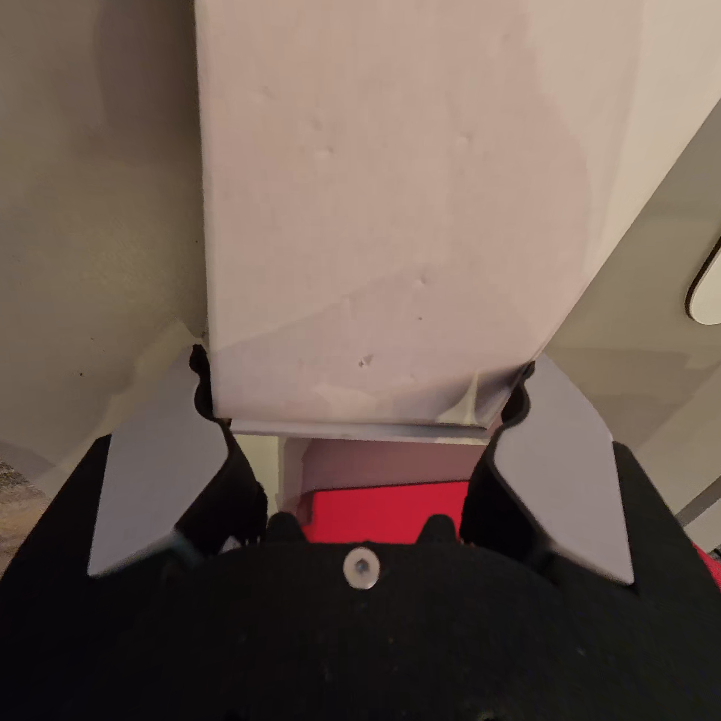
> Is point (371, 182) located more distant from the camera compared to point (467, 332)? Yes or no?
No.
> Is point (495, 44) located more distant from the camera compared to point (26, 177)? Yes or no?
No.
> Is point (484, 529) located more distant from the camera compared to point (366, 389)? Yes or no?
No.
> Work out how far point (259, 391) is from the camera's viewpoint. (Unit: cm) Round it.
9
